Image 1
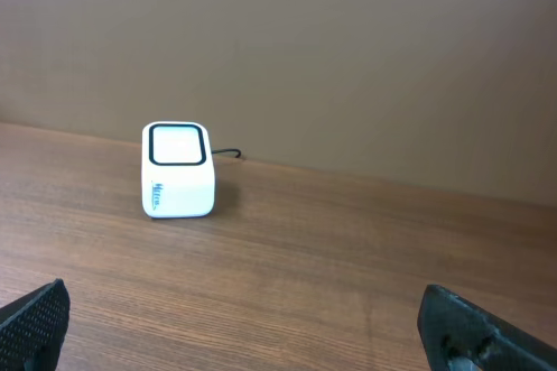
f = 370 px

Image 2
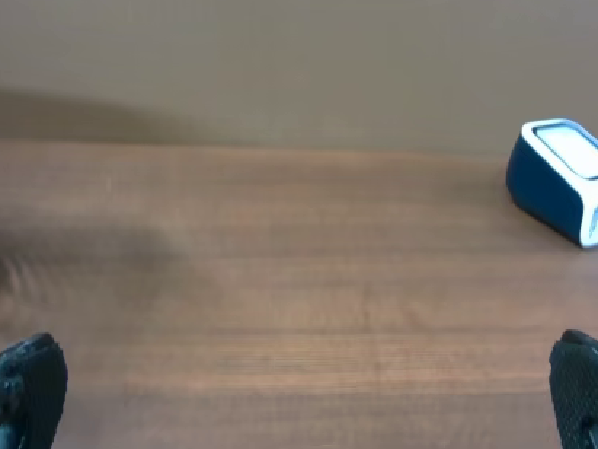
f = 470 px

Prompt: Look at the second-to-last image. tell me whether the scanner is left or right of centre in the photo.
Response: left

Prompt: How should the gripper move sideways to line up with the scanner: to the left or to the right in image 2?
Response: right

